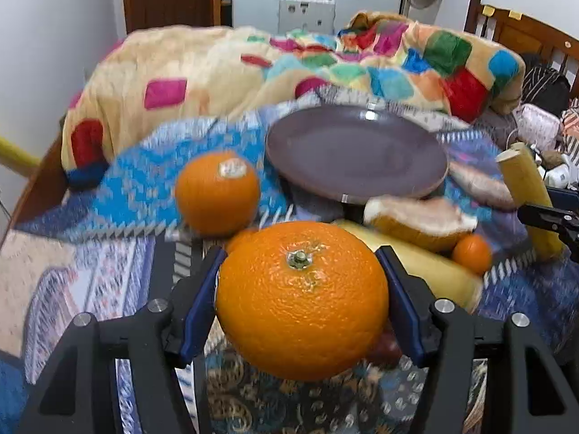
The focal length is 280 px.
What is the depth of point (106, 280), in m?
0.162
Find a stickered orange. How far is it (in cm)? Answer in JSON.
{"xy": [216, 191], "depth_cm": 18.2}
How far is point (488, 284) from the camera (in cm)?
16.8
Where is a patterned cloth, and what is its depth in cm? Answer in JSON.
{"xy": [75, 285], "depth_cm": 15.1}
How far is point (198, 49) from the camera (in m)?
0.675
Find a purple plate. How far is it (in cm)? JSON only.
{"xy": [355, 155], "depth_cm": 29.0}
